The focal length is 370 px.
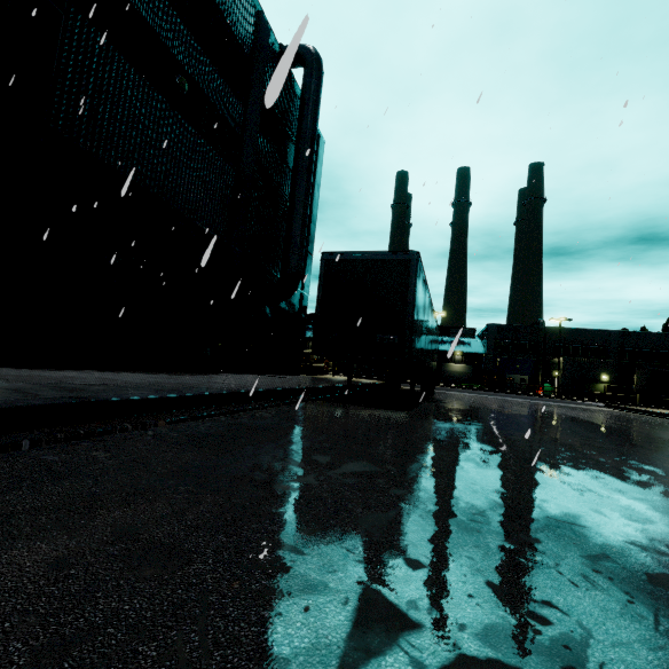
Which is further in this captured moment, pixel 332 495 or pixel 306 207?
pixel 306 207

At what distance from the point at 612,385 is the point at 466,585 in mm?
54032

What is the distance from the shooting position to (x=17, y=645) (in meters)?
1.01

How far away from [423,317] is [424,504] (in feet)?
32.0

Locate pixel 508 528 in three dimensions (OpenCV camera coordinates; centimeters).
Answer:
(106, 119, 226)

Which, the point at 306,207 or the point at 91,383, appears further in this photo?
the point at 306,207

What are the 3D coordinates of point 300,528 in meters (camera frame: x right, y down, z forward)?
(-0.18, 1.04, 1.95)

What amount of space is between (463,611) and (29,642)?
1.42 m

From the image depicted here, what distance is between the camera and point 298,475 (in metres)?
2.88

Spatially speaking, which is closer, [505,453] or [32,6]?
[505,453]

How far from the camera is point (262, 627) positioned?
119 centimetres

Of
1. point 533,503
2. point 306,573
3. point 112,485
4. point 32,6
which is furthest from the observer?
point 32,6

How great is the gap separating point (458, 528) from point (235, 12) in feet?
59.2

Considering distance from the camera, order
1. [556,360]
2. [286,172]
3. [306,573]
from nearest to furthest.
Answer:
[306,573], [286,172], [556,360]

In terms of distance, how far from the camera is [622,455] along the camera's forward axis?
5631 millimetres

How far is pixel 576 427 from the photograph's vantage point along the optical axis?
9343mm

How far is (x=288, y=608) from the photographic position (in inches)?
51.1

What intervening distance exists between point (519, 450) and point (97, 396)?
17.6 ft

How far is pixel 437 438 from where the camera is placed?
5449mm

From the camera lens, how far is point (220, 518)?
197cm

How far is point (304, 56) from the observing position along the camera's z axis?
17468 millimetres

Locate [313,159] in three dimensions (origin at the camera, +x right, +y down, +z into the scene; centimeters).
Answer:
(-101, -814, 1711)

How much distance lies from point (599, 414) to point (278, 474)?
19.6 metres
